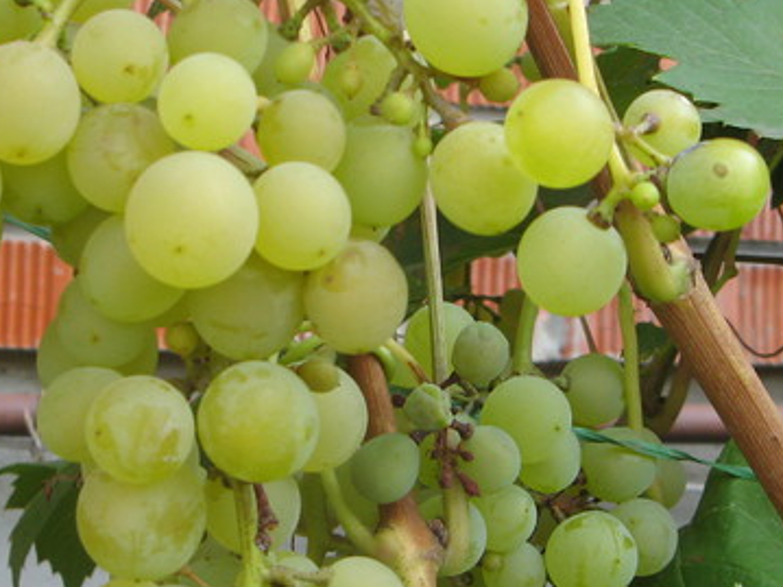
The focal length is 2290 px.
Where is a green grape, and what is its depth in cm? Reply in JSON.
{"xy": [190, 219], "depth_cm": 35.1}
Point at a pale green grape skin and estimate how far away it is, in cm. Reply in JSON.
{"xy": [465, 14], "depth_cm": 36.8}
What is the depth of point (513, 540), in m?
0.442
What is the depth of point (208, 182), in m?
0.353
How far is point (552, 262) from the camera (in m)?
0.373
